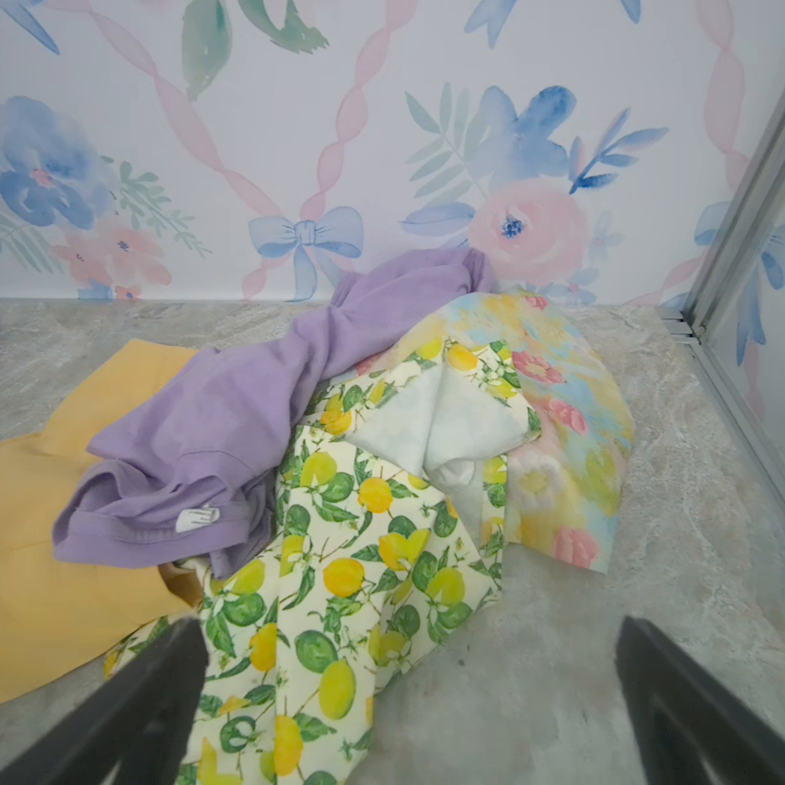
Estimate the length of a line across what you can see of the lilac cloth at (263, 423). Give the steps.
Physical span ≈ 46.8 cm
Edge pixels: (92, 562), (478, 251)
Span in the image = sqrt((478 - 92)^2 + (562 - 251)^2) = 496 px
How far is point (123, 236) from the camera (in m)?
0.556
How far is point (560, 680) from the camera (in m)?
0.282
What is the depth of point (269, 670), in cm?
25.0
